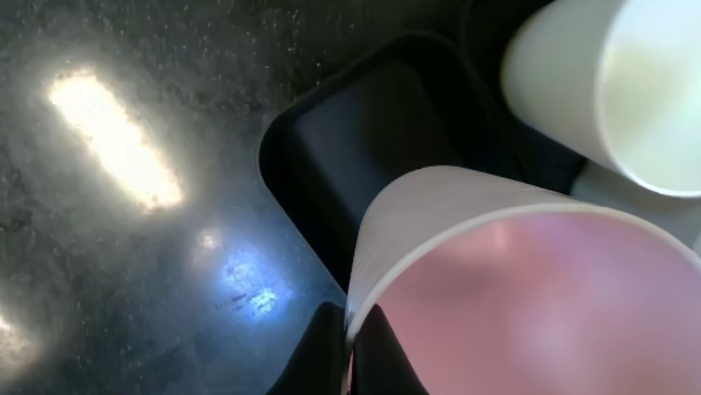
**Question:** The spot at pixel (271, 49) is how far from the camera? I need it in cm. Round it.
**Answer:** approx. 19 centimeters

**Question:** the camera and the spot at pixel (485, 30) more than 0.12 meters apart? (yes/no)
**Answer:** yes

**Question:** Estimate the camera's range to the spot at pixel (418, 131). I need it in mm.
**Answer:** approx. 208 millimeters

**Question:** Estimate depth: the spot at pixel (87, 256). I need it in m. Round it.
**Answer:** approx. 0.20 meters

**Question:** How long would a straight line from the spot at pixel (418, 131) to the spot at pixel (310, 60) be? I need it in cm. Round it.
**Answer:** approx. 6 centimeters

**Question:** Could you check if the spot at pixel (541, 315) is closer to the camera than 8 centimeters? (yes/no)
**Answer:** no

